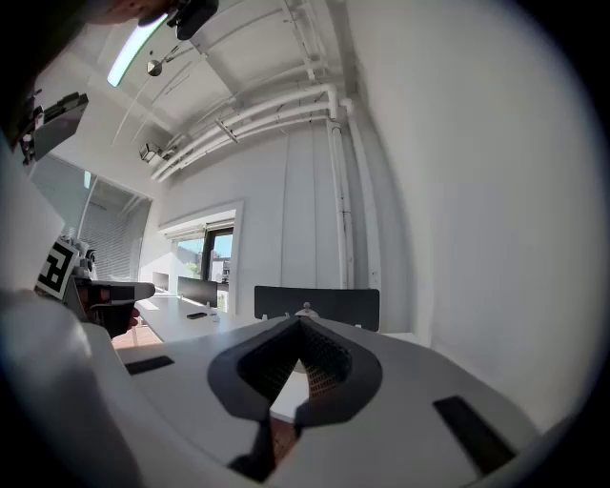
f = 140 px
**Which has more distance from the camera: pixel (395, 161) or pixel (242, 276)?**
I'd go with pixel (242, 276).

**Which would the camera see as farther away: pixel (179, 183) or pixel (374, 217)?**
Farther: pixel (179, 183)

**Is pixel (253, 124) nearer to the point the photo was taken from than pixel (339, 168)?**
no

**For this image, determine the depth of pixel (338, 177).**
Roughly 114.6 cm.

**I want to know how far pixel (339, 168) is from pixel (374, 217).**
About 54.3 cm, straight-line.

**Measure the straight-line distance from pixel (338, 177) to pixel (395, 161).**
roughly 49.3 cm

